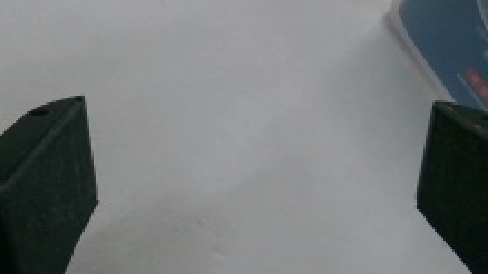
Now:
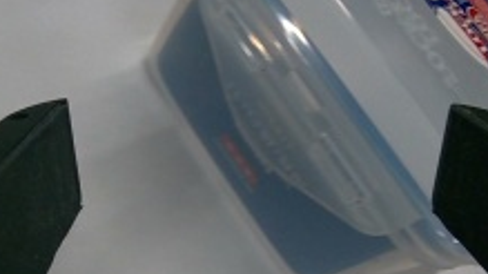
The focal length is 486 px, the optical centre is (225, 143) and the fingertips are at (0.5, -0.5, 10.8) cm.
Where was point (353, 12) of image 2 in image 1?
out of view
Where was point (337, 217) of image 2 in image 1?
out of view
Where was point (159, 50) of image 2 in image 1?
[402, 0]
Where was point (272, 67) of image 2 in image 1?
out of view
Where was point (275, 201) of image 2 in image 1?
out of view
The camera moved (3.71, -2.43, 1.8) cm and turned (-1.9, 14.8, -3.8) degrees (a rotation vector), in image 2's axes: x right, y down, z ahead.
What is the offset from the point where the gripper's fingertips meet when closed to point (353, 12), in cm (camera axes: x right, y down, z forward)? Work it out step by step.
In image 1: out of view, so can't triangulate
Estimated depth: about 14.3 cm
Right of the camera = (x - centre x) * depth / focal length = (353 - 225) * 14.3 / 486 = 3.8 cm
Down from the camera = (y - centre y) * depth / focal length = (12 - 143) * 14.3 / 486 = -3.9 cm
Offset = (right, down, depth) - fingertips = (3.8, -3.9, 14.3) - (0.5, -0.5, 10.8) = (3.3, -3.4, 3.5) cm
Would closing now pinch that exact spot? no
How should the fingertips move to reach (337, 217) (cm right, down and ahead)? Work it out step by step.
In image 1: out of view, so can't triangulate
Estimated depth: about 14.0 cm
Right of the camera = (x - centre x) * depth / focal length = (337 - 225) * 14.0 / 486 = 3.2 cm
Down from the camera = (y - centre y) * depth / focal length = (217 - 143) * 14.0 / 486 = 2.1 cm
Offset = (right, down, depth) - fingertips = (3.2, 2.1, 14.0) - (0.5, -0.5, 10.8) = (2.7, 2.6, 3.2) cm
Would closing now pinch that exact spot? no
